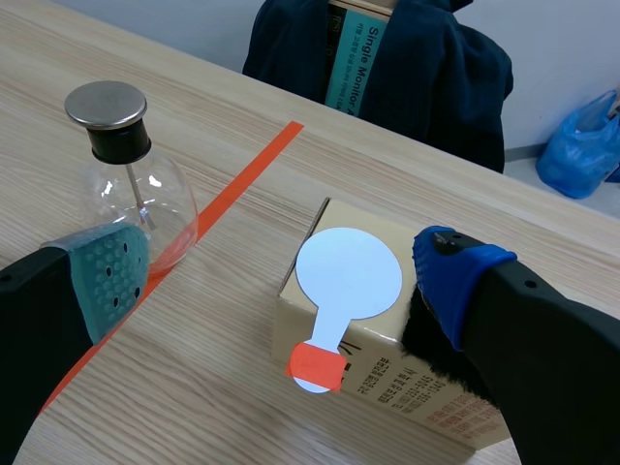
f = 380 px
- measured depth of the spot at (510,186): 49.2 cm
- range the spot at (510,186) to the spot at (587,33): 127.0 cm
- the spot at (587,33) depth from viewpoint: 132.7 cm
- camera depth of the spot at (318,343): 22.2 cm
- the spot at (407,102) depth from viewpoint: 55.6 cm
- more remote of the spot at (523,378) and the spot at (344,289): The spot at (344,289)
